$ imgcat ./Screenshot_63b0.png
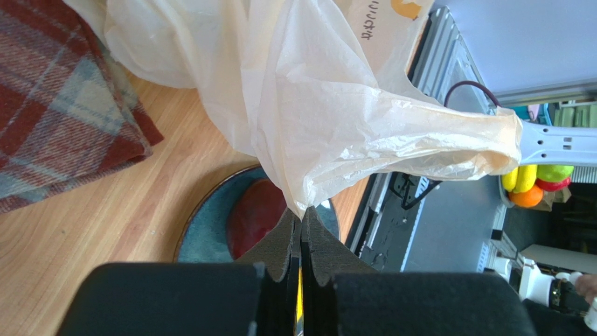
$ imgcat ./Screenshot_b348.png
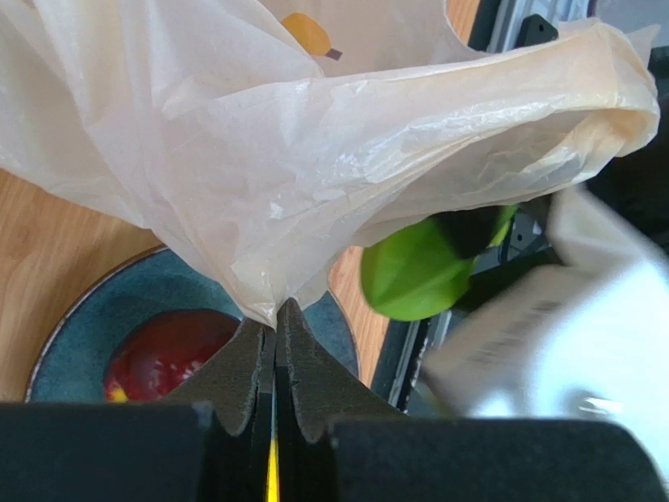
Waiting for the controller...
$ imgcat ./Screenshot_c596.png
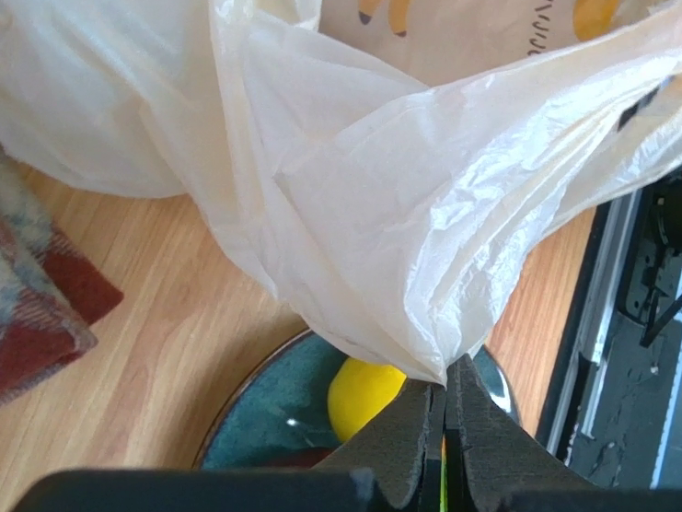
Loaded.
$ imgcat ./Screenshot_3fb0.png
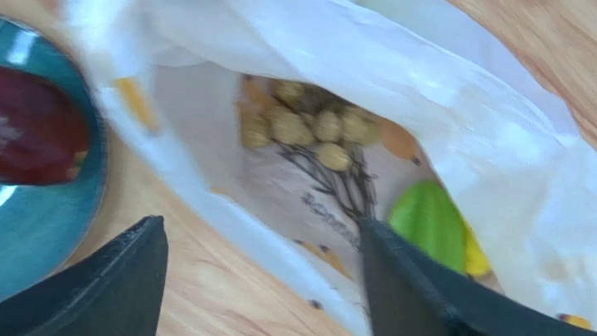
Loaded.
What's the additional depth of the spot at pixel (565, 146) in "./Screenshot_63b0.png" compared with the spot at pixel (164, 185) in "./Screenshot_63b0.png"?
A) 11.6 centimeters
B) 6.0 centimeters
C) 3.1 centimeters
A) 11.6 centimeters
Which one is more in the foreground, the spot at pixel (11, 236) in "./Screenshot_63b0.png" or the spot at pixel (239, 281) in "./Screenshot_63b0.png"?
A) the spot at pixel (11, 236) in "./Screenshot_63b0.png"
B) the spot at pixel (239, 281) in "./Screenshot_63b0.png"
B) the spot at pixel (239, 281) in "./Screenshot_63b0.png"
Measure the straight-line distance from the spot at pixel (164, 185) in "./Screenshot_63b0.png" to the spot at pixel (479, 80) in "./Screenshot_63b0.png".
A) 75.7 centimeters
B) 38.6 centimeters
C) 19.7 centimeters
A) 75.7 centimeters
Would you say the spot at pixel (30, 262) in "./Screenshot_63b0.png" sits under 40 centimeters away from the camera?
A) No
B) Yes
B) Yes
